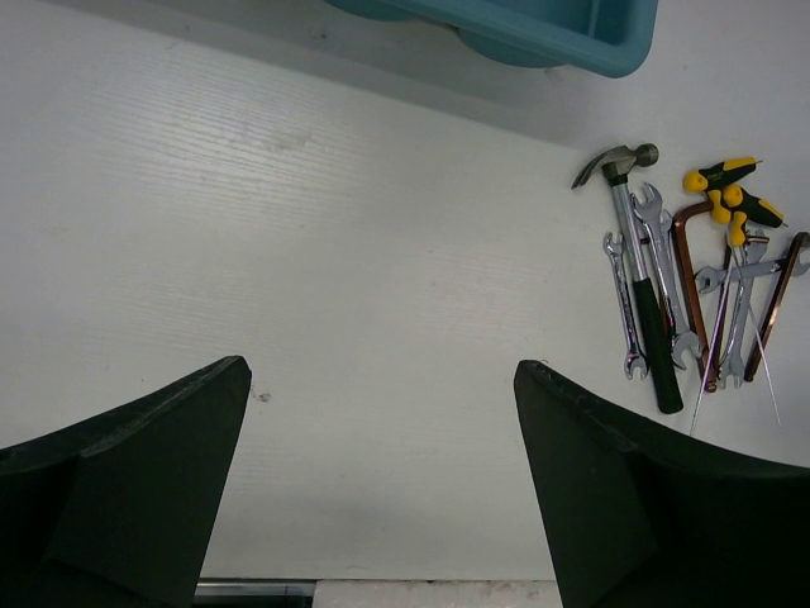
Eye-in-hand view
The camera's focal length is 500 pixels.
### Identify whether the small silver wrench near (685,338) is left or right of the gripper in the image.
Going by the photo, right.

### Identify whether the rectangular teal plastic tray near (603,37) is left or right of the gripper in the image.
Going by the photo, right.

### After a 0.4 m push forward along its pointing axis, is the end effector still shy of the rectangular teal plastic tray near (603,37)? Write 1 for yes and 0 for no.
0

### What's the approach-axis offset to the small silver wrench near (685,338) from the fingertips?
18.6 cm or so.

